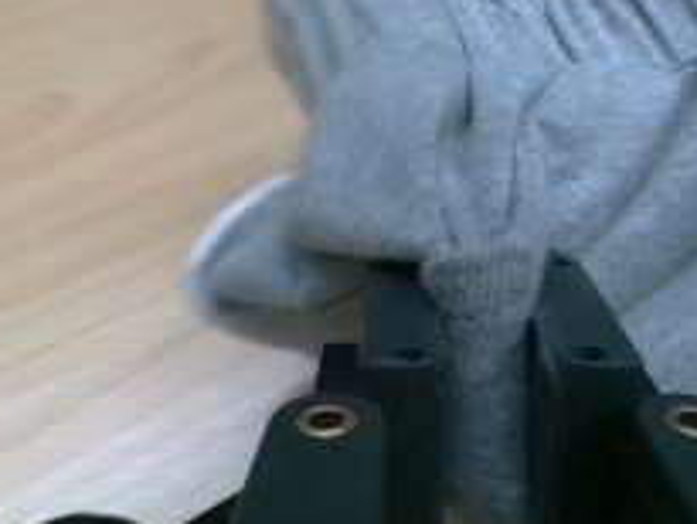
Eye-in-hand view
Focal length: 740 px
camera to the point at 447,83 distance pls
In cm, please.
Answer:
11.7
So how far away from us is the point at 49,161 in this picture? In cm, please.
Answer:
22.1
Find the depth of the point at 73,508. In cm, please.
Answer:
16.6
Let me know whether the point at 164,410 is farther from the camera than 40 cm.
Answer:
no
